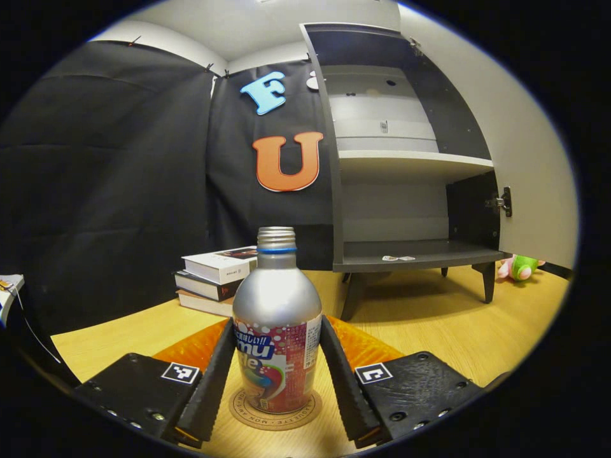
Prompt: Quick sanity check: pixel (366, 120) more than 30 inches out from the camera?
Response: No.

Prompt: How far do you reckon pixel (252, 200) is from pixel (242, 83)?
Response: Straight line: 793 millimeters.

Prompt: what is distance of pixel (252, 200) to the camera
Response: 794 millimeters or so.

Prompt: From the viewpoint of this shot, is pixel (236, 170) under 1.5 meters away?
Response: Yes.

